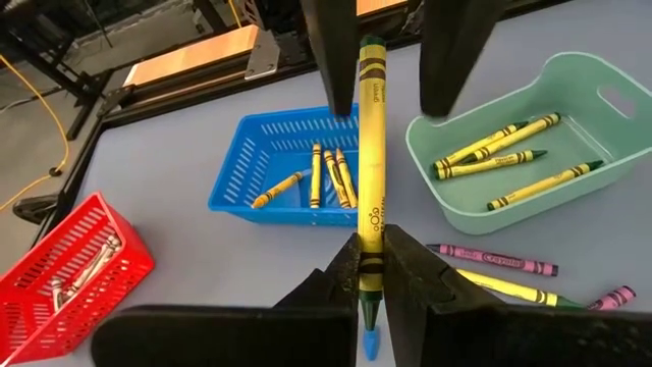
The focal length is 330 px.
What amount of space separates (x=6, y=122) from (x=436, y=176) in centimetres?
385.6

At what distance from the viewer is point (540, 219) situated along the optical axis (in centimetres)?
25.3

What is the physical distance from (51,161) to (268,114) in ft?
8.65

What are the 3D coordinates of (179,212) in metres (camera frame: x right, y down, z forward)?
(-0.180, 0.031, 0.397)

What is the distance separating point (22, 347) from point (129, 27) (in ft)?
12.12

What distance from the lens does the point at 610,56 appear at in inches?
11.92

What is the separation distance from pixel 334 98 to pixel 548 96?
0.27 metres

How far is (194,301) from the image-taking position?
1.071 feet

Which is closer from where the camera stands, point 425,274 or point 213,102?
point 425,274

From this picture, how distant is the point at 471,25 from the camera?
83mm

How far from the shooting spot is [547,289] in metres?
0.23

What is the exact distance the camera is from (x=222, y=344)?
0.04 metres

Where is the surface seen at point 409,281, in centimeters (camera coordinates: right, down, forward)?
(1.7, 2.0, 6.8)

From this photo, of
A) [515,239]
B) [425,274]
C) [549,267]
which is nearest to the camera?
[425,274]

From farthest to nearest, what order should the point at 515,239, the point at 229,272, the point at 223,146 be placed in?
the point at 223,146, the point at 229,272, the point at 515,239

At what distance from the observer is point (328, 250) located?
0.995ft

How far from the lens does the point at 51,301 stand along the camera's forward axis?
38.8cm

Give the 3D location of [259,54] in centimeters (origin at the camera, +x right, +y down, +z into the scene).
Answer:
(-10.2, -19.3, 48.0)

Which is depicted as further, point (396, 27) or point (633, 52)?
point (396, 27)

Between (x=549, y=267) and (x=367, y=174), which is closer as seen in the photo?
(x=367, y=174)

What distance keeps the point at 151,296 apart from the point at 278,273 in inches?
5.96

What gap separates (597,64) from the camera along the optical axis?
0.791ft

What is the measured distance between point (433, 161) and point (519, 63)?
14.5 cm
